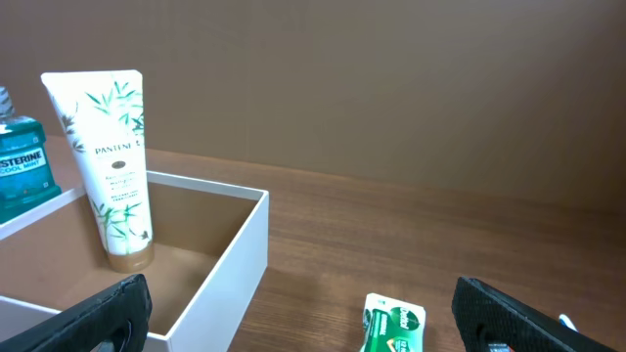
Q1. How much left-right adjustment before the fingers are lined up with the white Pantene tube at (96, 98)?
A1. 19.2 centimeters to the left

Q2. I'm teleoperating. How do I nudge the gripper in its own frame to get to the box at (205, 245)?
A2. 12.7 centimeters to the left / 16.4 centimeters down / 23.8 centimeters forward

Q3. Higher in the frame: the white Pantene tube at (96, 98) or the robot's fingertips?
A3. the white Pantene tube at (96, 98)

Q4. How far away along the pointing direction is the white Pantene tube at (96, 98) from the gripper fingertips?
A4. 21.0 centimeters

